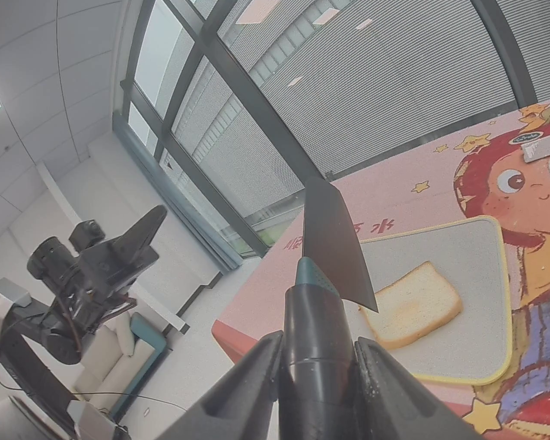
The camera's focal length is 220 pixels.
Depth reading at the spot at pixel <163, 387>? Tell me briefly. Maybe 191.1cm.
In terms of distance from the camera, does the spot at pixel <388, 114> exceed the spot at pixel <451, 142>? yes
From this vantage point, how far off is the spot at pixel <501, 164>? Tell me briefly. Close to 22.7cm.
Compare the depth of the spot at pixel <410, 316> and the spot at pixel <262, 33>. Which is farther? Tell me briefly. The spot at pixel <262, 33> is more distant.
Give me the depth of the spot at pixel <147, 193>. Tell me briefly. Depth: 320.6cm.
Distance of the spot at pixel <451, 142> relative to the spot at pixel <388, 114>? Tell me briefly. The distance is about 78.4cm.
